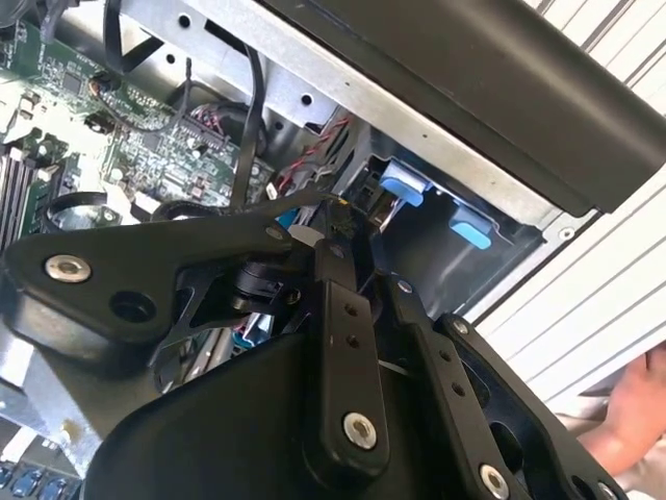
For my depth test, please say which of the surface at x=111, y=152 and the surface at x=618, y=170 is the farther object.
surface at x=111, y=152

Depth-wise, which is further back, the surface at x=54, y=97 or the surface at x=496, y=195?
surface at x=54, y=97

The surface at x=244, y=394 and the surface at x=496, y=195: distance, in metres? Number only.
0.103

